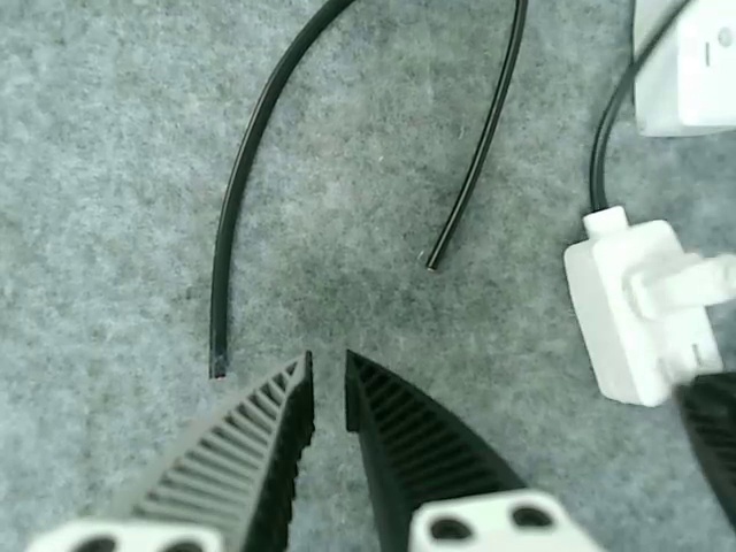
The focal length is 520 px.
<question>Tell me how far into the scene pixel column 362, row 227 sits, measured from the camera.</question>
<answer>Approximately 6.0 inches.</answer>
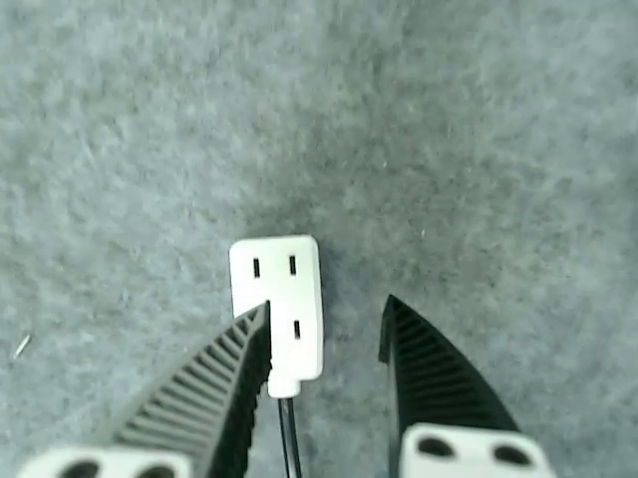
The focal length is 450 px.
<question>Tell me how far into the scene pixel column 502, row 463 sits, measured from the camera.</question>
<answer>Approximately 2.8 inches.</answer>
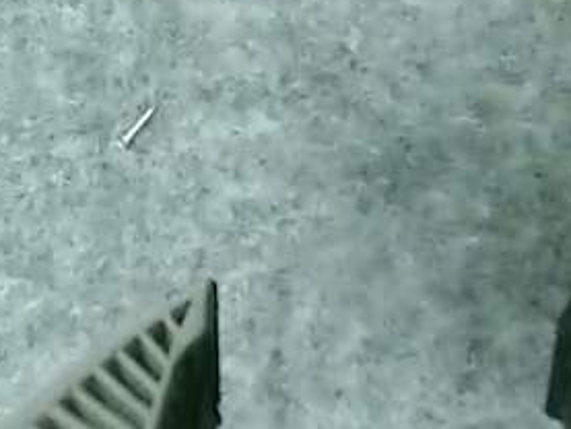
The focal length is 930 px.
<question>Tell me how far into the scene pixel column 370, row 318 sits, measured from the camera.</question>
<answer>Approximately 6.4 inches.</answer>
